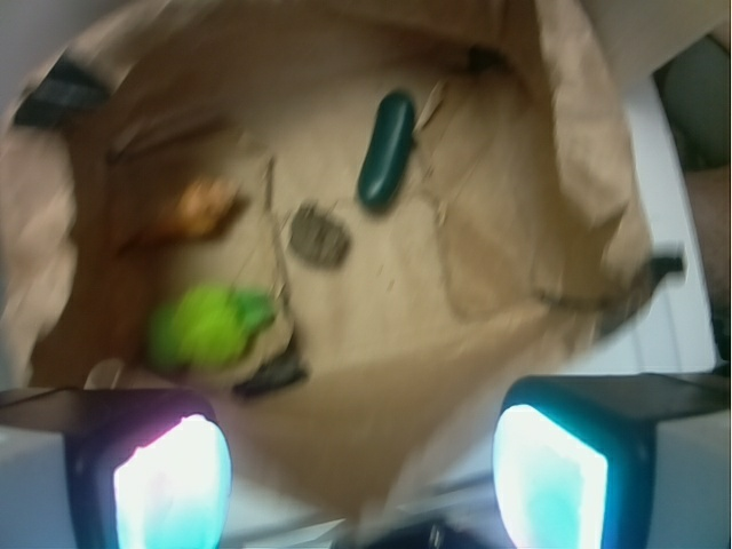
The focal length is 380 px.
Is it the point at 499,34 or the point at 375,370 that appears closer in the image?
the point at 499,34

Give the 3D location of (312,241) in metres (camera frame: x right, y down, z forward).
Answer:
(-0.020, -0.022, 0.215)

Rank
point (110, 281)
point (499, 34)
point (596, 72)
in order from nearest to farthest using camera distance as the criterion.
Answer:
1. point (596, 72)
2. point (499, 34)
3. point (110, 281)

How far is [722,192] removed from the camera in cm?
34.5

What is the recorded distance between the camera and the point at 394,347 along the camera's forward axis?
0.777 feet

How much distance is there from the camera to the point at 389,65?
233 millimetres

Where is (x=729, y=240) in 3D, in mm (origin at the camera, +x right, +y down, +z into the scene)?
(380, -39, 335)

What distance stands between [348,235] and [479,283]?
8.8 cm

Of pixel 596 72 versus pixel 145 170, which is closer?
pixel 596 72

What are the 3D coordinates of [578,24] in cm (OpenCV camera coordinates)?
(8.5, -9.4, 12.8)

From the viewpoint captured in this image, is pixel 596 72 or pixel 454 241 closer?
pixel 596 72

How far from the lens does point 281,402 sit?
0.748 feet

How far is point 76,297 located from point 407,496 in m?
0.14

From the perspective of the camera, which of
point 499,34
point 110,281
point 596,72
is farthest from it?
point 110,281

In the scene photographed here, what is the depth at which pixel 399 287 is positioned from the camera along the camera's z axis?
0.24m

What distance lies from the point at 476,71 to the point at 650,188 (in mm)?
140

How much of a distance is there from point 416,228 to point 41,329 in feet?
0.64

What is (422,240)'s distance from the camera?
23.8 cm

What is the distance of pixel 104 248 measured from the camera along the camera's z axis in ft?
0.71

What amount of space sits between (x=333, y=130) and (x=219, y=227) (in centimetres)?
9.5

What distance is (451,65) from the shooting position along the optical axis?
23.1 cm

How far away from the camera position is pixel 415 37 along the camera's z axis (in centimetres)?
21.9

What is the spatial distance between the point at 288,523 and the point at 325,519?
160 mm
